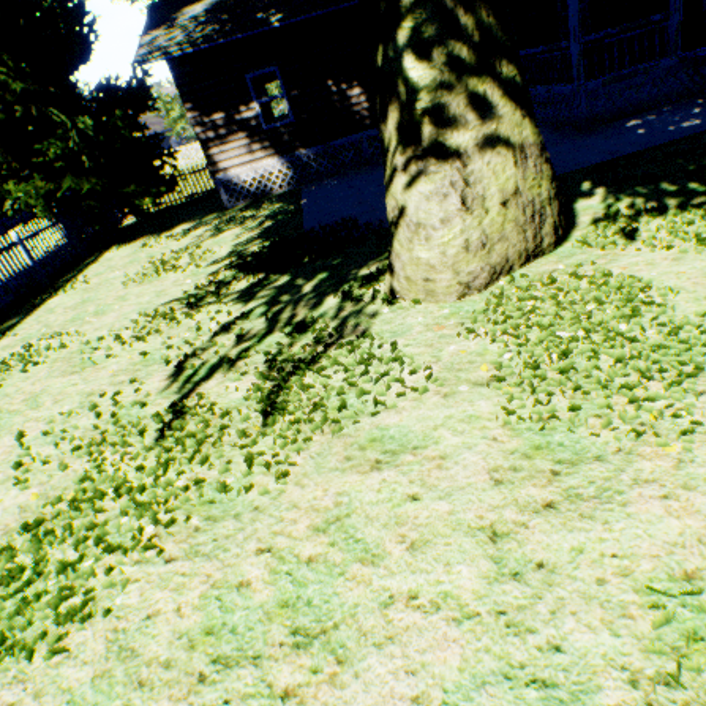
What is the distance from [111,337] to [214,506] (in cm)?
560

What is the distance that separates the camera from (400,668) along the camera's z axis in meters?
2.50

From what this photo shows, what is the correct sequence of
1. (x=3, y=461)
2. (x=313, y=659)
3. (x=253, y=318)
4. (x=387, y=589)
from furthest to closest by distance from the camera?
(x=253, y=318) → (x=3, y=461) → (x=387, y=589) → (x=313, y=659)

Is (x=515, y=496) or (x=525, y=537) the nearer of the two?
(x=525, y=537)

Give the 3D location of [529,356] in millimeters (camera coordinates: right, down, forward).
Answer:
(1608, 28, 4474)

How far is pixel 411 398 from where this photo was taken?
454cm

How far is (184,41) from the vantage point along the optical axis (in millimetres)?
14700

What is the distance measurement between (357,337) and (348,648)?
12.1 feet

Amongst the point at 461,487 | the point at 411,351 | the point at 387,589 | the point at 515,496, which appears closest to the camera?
the point at 387,589

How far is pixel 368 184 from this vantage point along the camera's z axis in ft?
47.2

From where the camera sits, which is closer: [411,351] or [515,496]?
[515,496]

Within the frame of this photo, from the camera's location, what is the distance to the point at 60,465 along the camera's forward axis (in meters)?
5.31

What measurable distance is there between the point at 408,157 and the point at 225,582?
496 centimetres

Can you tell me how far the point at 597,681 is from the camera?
2.18 meters

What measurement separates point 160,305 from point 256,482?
6258 millimetres

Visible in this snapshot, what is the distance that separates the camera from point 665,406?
137 inches

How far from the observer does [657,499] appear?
2873 millimetres

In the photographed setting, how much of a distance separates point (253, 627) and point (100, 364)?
579 cm

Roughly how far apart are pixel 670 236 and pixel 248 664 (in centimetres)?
610

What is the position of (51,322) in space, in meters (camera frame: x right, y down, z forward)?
(-6.00, -0.60, 10.55)

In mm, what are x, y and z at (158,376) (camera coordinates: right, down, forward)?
(-2459, 304, 6627)

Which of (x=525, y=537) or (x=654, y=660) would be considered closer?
(x=654, y=660)

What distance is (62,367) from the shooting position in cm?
800
